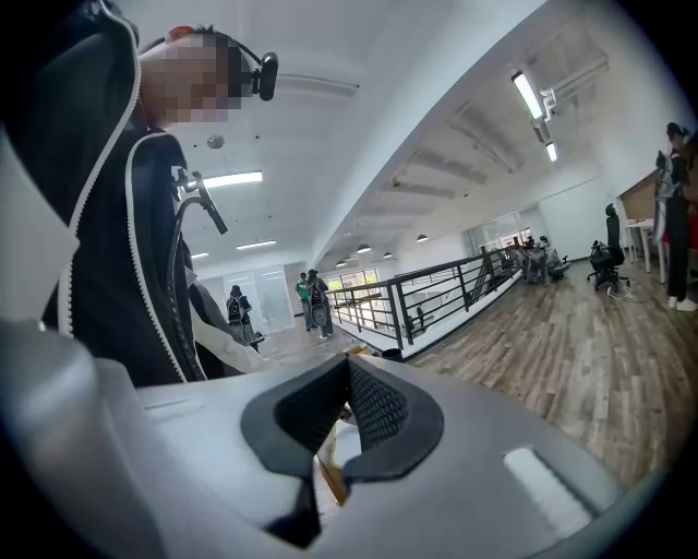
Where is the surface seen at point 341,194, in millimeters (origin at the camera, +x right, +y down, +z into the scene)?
(-143, -1265, 2558)

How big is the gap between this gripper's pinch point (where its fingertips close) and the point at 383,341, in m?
2.480

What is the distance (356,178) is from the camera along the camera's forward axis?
200.9 centimetres

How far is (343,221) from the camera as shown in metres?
2.674

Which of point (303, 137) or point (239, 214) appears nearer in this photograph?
point (303, 137)

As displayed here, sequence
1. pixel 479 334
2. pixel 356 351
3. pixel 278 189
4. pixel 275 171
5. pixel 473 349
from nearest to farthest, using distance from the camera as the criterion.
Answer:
pixel 356 351, pixel 473 349, pixel 479 334, pixel 275 171, pixel 278 189

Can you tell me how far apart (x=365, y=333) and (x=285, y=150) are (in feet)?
11.753

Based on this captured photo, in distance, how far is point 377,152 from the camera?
1.483 meters

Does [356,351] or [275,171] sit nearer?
[356,351]

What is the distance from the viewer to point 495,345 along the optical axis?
137.9cm

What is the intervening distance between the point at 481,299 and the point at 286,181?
15.798ft

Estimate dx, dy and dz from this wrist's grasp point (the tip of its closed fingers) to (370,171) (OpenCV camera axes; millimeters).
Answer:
(226, -1174, 1572)

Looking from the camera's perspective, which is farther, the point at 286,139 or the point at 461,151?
the point at 461,151

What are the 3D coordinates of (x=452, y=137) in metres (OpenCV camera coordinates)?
(2.096, -2.797, 2.523)

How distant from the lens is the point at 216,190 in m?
2.700

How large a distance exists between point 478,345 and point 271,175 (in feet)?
14.403

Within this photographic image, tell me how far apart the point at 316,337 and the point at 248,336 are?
151.1 cm

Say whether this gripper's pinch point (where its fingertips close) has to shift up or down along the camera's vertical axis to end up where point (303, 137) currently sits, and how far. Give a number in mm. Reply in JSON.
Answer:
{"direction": "up", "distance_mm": 2285}

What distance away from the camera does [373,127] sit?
1442 millimetres

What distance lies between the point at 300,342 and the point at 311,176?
12.219 ft

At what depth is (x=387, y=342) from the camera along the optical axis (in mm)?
2248

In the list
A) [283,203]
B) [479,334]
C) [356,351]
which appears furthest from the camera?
[283,203]

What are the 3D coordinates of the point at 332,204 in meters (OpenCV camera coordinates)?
(-0.361, -1.316, 3.078)

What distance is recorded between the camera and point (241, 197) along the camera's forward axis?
3231 millimetres

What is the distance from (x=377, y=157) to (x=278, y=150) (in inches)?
78.17

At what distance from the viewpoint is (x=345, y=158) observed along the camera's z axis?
2.183 metres

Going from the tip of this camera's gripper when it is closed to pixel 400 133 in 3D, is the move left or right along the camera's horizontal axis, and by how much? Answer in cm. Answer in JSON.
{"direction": "right", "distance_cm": 43.5}
